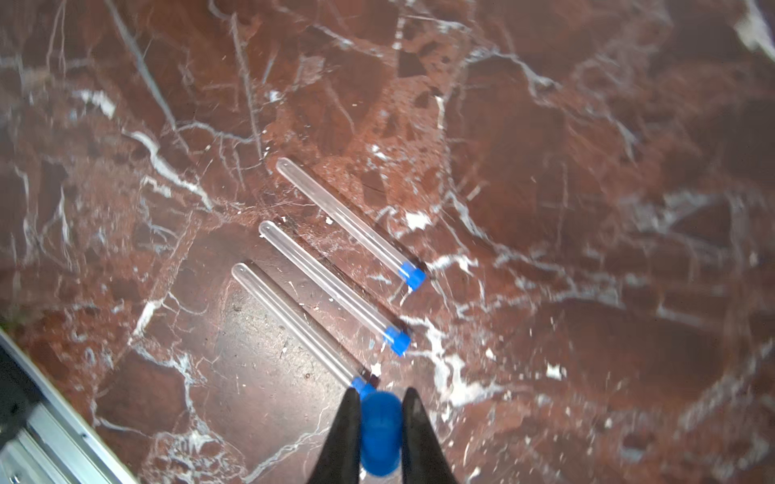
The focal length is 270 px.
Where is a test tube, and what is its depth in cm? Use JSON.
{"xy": [399, 264], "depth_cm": 22.6}
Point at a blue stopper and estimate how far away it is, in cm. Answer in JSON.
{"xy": [380, 419], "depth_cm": 8.5}
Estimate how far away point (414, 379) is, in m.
0.23
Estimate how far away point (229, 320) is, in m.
0.25
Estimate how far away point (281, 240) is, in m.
0.24
